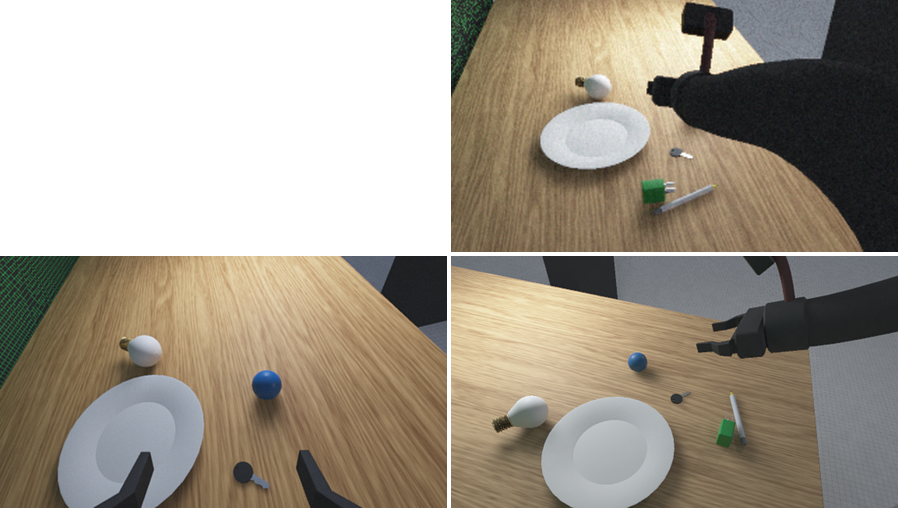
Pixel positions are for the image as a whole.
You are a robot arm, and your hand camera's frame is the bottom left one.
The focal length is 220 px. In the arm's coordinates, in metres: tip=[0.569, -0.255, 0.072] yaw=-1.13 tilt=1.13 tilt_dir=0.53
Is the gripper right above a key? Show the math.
Key: pixel (248, 474)
Where the gripper would land if lowered straight down: (252, 505)
Gap right in the image ≈ -0.003 m
Gap up in the image ≈ 0.032 m
Image right, in the arm's axes = (cos(yaw), sin(yaw)) = (cos(-1.13), sin(-1.13)) = (0.427, -0.904)
Image up, in the arm's axes = (-sin(yaw), cos(yaw)) = (0.904, 0.427)
Move = gap right × image right + gap up × image up = -0.003 × (0.427, -0.904) + 0.032 × (0.904, 0.427) = (0.028, 0.016) m
Goal = tip + move = (0.569, -0.255) + (0.028, 0.016) = (0.597, -0.239) m
Distance to move = √(0.028² + 0.016²) = 0.032 m
Lined up (within 0.02 m)? 0.032 ≥ 0.02, so no
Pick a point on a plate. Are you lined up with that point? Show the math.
Plate: pixel (127, 432)
Where the gripper would land if lowered straight down: (252, 505)
Gap right in the image ≈ -0.182 m
Gap up in the image ≈ 0.102 m
Image right, in the arm's axes = (cos(yaw), sin(yaw)) = (cos(-1.13), sin(-1.13)) = (0.427, -0.904)
Image up, in the arm's axes = (-sin(yaw), cos(yaw)) = (0.904, 0.427)
Move = gap right × image right + gap up × image up = -0.182 × (0.427, -0.904) + 0.102 × (0.904, 0.427) = (0.014, 0.208) m
Goal = tip + move = (0.569, -0.255) + (0.014, 0.208) = (0.583, -0.047) m
Distance to move = √(0.014² + 0.208²) = 0.208 m
Lined up (within 0.02 m)? 0.208 ≥ 0.02, so no
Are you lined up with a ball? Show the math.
Ball: pixel (266, 384)
Where the gripper would land if lowered straight down: (252, 505)
Gap right in the image ≈ 0.033 m
Gap up in the image ≈ 0.136 m
Image right, in the arm's axes = (cos(yaw), sin(yaw)) = (cos(-1.13), sin(-1.13)) = (0.427, -0.904)
Image up, in the arm's axes = (-sin(yaw), cos(yaw)) = (0.904, 0.427)
Move = gap right × image right + gap up × image up = 0.033 × (0.427, -0.904) + 0.136 × (0.904, 0.427) = (0.137, 0.028) m
Goal = tip + move = (0.569, -0.255) + (0.137, 0.028) = (0.706, -0.227) m
Distance to move = √(0.137² + 0.028²) = 0.140 m
Lined up (within 0.02 m)? 0.140 ≥ 0.02, so no
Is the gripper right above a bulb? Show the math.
Bulb: pixel (141, 350)
Where the gripper would land if lowered straight down: (252, 505)
Gap right in the image ≈ -0.164 m
Gap up in the image ≈ 0.231 m
Image right, in the arm's axes = (cos(yaw), sin(yaw)) = (cos(-1.13), sin(-1.13)) = (0.427, -0.904)
Image up, in the arm's axes = (-sin(yaw), cos(yaw)) = (0.904, 0.427)
Move = gap right × image right + gap up × image up = -0.164 × (0.427, -0.904) + 0.231 × (0.904, 0.427) = (0.139, 0.247) m
Goal = tip + move = (0.569, -0.255) + (0.139, 0.247) = (0.708, -0.008) m
Distance to move = √(0.139² + 0.247²) = 0.283 m
Lined up (within 0.02 m)? 0.283 ≥ 0.02, so no
